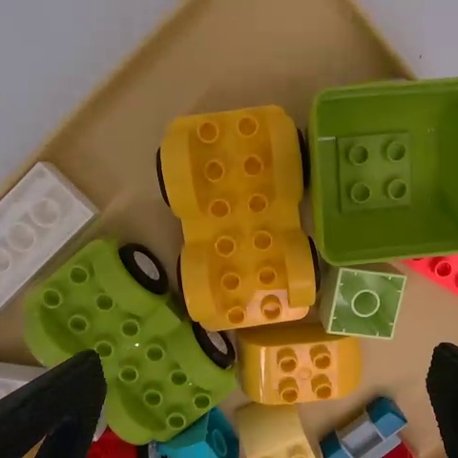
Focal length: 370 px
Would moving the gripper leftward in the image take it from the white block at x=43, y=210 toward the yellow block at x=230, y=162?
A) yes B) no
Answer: B
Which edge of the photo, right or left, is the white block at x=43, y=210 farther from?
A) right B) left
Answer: A
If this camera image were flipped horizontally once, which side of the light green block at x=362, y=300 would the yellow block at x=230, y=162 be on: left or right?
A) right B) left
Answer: A
